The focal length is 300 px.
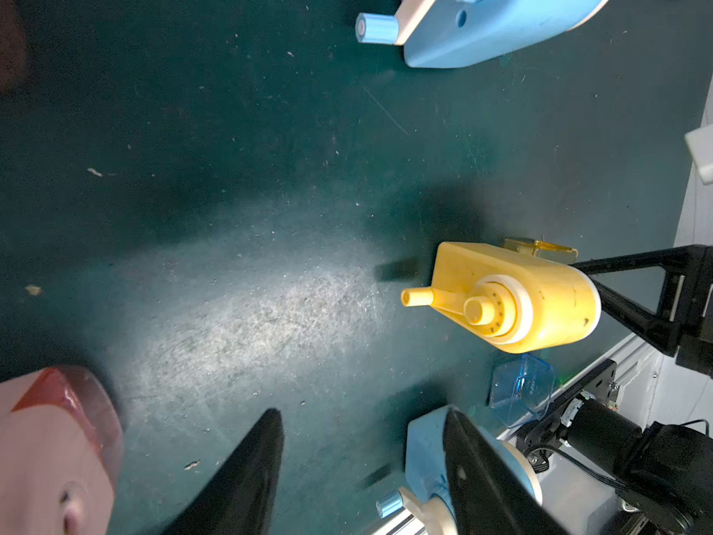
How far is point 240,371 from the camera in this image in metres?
0.171

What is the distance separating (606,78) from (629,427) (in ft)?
1.110

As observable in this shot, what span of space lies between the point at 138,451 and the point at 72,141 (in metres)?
0.139

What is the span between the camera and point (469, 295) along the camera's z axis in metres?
0.170

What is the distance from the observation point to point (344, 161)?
0.549 ft

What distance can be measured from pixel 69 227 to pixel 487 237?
0.814 feet

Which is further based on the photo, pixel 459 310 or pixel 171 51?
pixel 459 310

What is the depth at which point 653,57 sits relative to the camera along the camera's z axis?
11.12 inches

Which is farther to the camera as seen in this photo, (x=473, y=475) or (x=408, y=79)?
(x=408, y=79)

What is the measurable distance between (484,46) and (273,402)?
21.2 centimetres

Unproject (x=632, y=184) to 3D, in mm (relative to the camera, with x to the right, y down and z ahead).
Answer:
(310, -87, 325)

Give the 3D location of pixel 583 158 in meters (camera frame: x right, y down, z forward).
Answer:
(0.211, -0.094, 0.269)

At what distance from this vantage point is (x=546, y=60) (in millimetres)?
217

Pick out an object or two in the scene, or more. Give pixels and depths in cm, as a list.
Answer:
- yellow sharpener [538,300]: 15.0 cm

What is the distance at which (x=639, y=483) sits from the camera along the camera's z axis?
0.965ft

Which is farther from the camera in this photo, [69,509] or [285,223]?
[285,223]

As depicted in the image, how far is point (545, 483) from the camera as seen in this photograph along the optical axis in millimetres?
386

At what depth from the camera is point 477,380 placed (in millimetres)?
279
